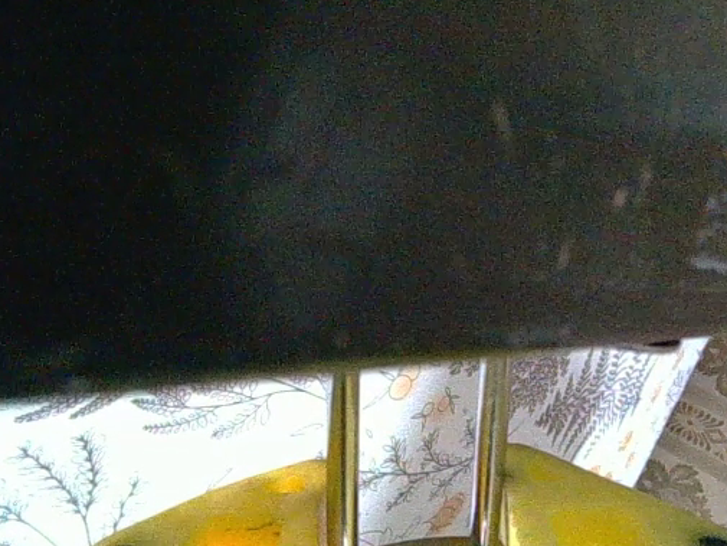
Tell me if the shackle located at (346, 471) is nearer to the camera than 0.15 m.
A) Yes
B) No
A
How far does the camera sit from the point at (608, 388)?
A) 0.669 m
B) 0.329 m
B
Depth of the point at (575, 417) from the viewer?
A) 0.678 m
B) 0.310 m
B
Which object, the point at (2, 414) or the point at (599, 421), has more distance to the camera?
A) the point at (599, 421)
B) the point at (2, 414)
A
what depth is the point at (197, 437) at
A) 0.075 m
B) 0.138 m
B
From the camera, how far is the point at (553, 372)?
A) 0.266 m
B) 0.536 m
A
